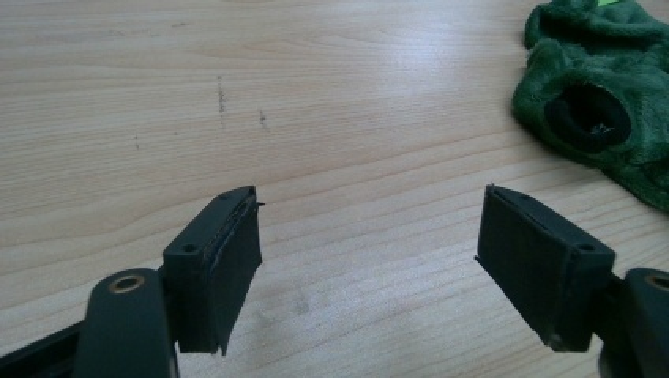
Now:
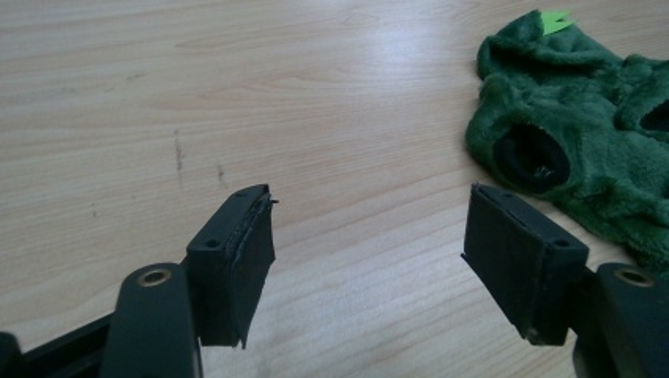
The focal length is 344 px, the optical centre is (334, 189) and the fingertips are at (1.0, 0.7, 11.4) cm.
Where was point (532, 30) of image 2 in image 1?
[585, 1]
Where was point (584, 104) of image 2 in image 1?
[640, 75]
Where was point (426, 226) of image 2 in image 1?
[470, 182]
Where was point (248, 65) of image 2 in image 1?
[292, 21]
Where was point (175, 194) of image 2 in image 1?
[217, 134]
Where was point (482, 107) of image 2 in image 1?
[532, 71]
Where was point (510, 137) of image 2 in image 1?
[563, 99]
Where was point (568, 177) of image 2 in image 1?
[628, 136]
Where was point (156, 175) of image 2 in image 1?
[199, 115]
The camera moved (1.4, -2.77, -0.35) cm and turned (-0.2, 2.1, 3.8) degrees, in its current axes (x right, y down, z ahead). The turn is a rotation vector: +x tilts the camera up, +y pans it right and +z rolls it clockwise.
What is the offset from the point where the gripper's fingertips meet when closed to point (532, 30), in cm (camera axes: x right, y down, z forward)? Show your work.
Same point in image 1: (585, 1)
Lens distortion: small
With the camera's turn undone = (585, 1) rotated by (0.2, -2.1, -3.8) degrees = (554, -11)
Disparity in y = -11 - 30 = -41 px
Pixels from centre = -11 - 189 = -200 px
Depth = (focal length × move down - pixels from centre × move ahead) / disparity = (344 × (-2.77) - (-200) × (-0.35)) / (-41) = (-952.88 - 70) / (-41) = -1022.88 / (-41) = 24.9 cm
Right of the camera ≈ 14.5 cm
Down from the camera ≈ -11.7 cm
Offset = (right, down, depth) - fingertips = (14.5, -11.7, 24.9) - (1.0, 0.7, 11.4) = (13.5, -12.4, 13.5) cm
Would closing now pinch that exact spot? no
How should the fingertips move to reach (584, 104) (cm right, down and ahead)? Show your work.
Same point in image 1: (640, 75)
Lens distortion: small
With the camera's turn undone = (640, 75) rotated by (0.2, -2.1, -3.8) degrees = (611, 58)
Disparity in y = 58 - 104 = -46 px
Pixels from centre = 58 - 189 = -131 px
Depth = (focal length × move down - pixels from centre × move ahead) / disparity = (344 × (-2.77) - (-131) × (-0.35)) / (-46) = (-952.88 - 45.85) / (-46) = -998.73 / (-46) = 21.7 cm
Right of the camera ≈ 16.0 cm
Down from the camera ≈ -5.4 cm
Offset = (right, down, depth) - fingertips = (16.0, -5.4, 21.7) - (1.0, 0.7, 11.4) = (15.0, -6.1, 10.3) cm
Would closing now pinch that exact spot? no
